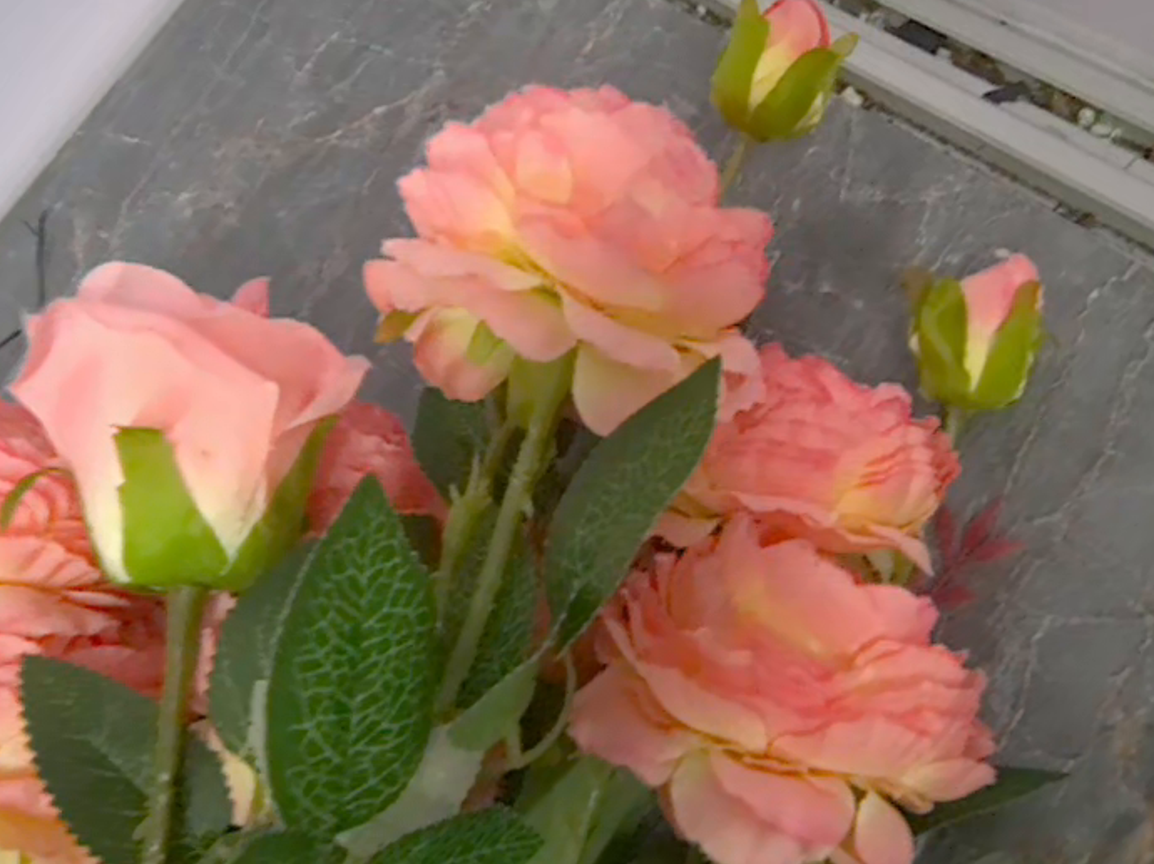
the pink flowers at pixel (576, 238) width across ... 7 centimetres
